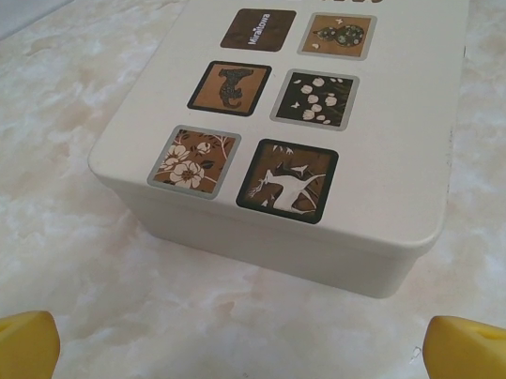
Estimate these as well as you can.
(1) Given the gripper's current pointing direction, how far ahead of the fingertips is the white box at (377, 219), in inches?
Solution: 2.6 inches
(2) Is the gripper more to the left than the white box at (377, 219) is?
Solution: yes
